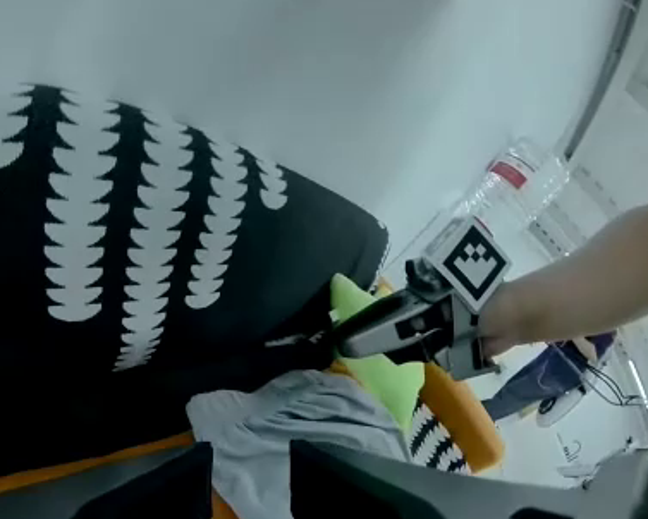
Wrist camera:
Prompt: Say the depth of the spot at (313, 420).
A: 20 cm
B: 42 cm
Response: A

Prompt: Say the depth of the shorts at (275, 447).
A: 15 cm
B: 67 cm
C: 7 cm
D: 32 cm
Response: A

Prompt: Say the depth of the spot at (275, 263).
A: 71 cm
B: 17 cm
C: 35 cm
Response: C

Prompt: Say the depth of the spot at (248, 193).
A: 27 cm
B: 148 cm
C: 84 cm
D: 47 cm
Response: A

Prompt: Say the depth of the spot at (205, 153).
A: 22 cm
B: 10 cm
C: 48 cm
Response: A

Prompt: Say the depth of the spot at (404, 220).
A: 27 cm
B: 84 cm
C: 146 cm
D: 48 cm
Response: B

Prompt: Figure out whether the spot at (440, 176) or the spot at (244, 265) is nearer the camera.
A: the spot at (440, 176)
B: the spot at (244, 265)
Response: B

